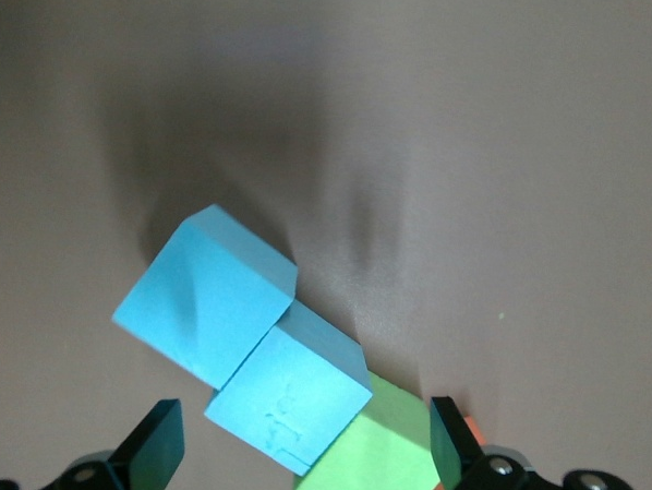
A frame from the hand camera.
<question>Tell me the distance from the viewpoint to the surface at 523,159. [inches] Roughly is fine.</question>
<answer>approx. 9 in</answer>
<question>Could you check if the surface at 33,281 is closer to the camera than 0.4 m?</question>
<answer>yes</answer>
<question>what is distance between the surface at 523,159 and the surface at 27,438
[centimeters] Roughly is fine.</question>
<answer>approx. 34 cm</answer>
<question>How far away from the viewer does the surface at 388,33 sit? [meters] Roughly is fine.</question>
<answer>approx. 0.22 m</answer>
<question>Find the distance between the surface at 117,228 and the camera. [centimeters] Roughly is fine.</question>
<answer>approx. 24 cm</answer>
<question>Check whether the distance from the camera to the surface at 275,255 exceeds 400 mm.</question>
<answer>no</answer>
